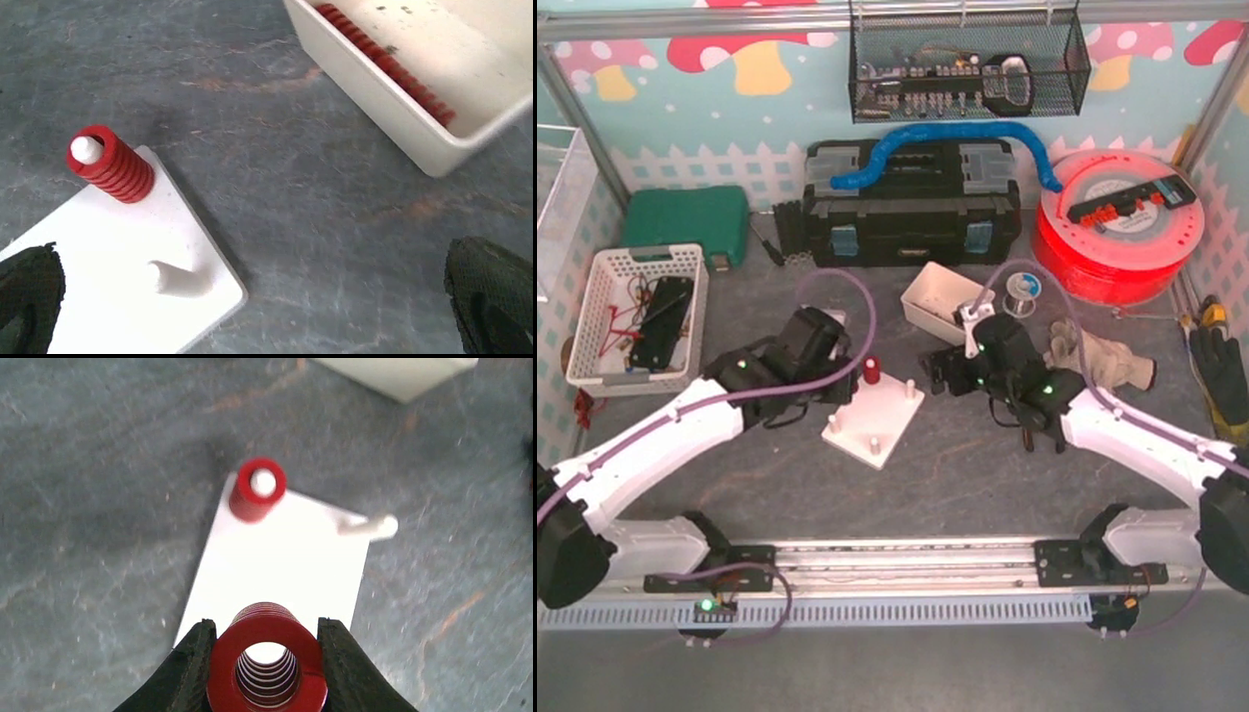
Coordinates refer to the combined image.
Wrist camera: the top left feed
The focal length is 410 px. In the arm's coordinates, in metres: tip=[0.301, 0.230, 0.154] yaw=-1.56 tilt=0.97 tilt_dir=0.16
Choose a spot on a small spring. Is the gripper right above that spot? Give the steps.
Small spring: at (112, 165)
Where the gripper would land: (301, 305)
Error right in the image: about -0.090 m
Error up in the image: about 0.065 m
Image right, in the arm's axes = (cos(yaw), sin(yaw)) = (cos(-1.56), sin(-1.56)) = (0.011, -1.000)
Image up, in the arm's axes = (-sin(yaw), cos(yaw)) = (1.000, 0.011)
Move = error right * image right + error up * image up = -0.090 * (0.011, -1.000) + 0.065 * (1.000, 0.011) = (0.064, 0.091) m
New position = tip + move = (0.301, 0.230) + (0.064, 0.091) = (0.365, 0.321) m
Length of the move = sqrt(0.064^2 + 0.091^2) = 0.111 m
Lined up (within 0.02 m)? 0.111 >= 0.02, so no
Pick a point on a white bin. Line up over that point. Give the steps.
White bin: at (383, 100)
Where the gripper would land: (301, 305)
Error right in the image: about 0.052 m
Error up in the image: about 0.092 m
Image right, in the arm's axes = (cos(yaw), sin(yaw)) = (cos(-1.56), sin(-1.56)) = (0.011, -1.000)
Image up, in the arm's axes = (-sin(yaw), cos(yaw)) = (1.000, 0.011)
Move = error right * image right + error up * image up = 0.052 * (0.011, -1.000) + 0.092 * (1.000, 0.011) = (0.093, -0.051) m
New position = tip + move = (0.301, 0.230) + (0.093, -0.051) = (0.394, 0.179) m
Length of the move = sqrt(0.093^2 + (-0.051)^2) = 0.106 m
Lined up before the move (within 0.02 m)? 0.106 >= 0.02, so no
